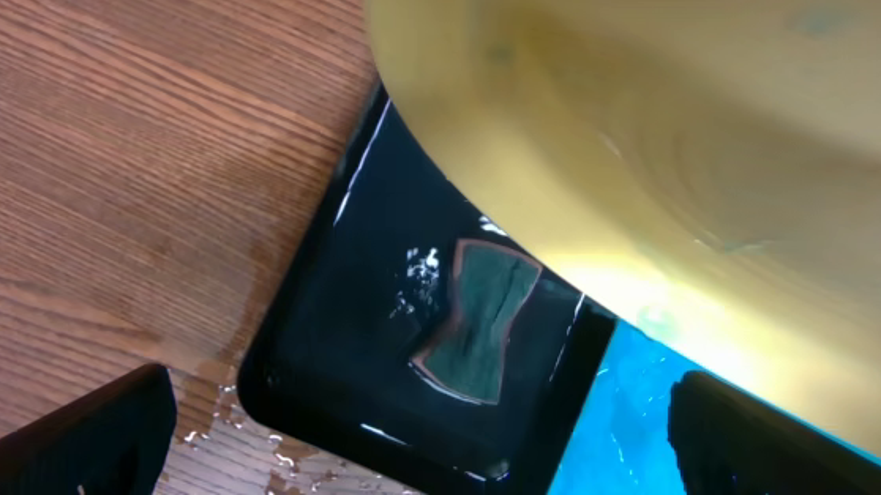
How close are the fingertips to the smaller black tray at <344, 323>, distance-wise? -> 23.2 cm
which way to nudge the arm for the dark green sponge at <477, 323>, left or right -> right
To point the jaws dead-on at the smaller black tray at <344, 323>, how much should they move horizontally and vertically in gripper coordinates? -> left 4.8 cm / down 13.0 cm
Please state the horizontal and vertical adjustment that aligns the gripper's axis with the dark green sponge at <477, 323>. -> right 3.3 cm / down 12.2 cm
